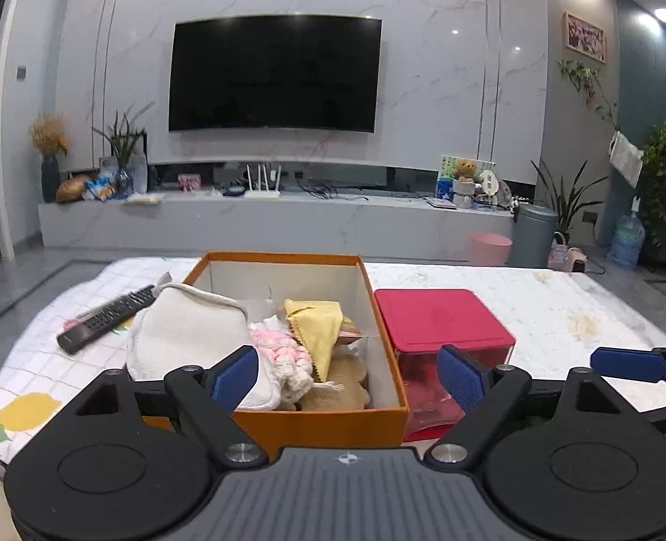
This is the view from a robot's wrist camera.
**Question:** Camera-to-point at (x=201, y=118) range in centimetres? Tell me briefly.
**Answer:** 174.6 centimetres, roughly.

**Question:** Distance of the point at (x=257, y=284) from the lens in centimetres? Tell me briefly.
**Answer:** Looks like 47.4 centimetres.

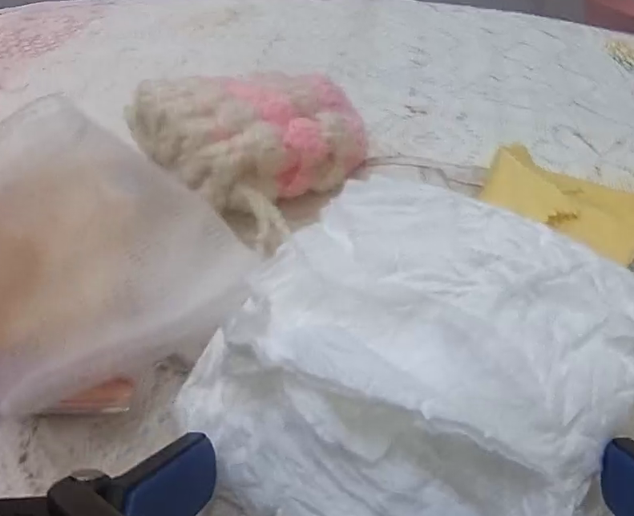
**Question:** Camera-to-point at (x=209, y=218) range in centimetres? Tell me briefly.
**Answer:** 18.4 centimetres, roughly.

**Question:** Distance of the point at (x=162, y=30) from the lens in centimetres? Tell me briefly.
**Answer:** Looks like 40.0 centimetres.

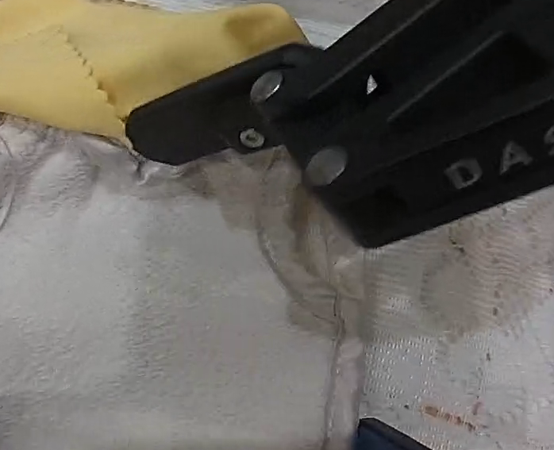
**Question:** Camera-to-point at (x=7, y=145) range in centimetres? Tell me briefly.
**Answer:** 12.7 centimetres, roughly.

**Question:** Distance of the point at (x=71, y=55) from the lens in centimetres? Tell me briefly.
**Answer:** Looks like 12.8 centimetres.

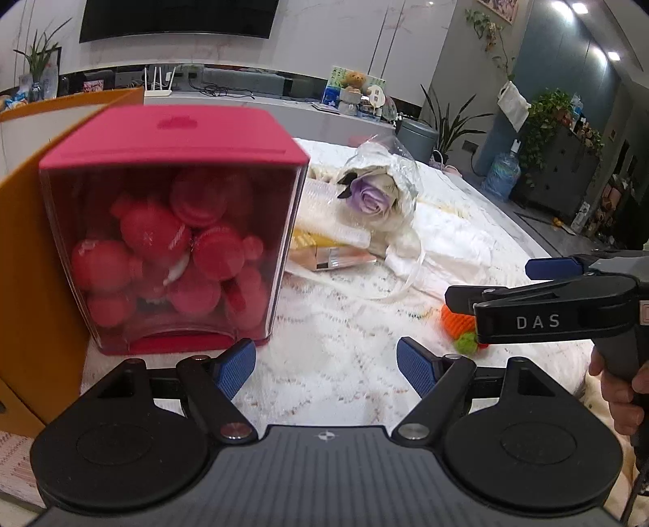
**Question:** Camera-to-point at (x=82, y=303) range in centimetres? Tell me briefly.
**Answer:** 11.6 centimetres, roughly.

**Question:** Distance of the point at (x=453, y=386) from the lens in centimetres? Tell me briefly.
**Answer:** Looks like 7.6 centimetres.

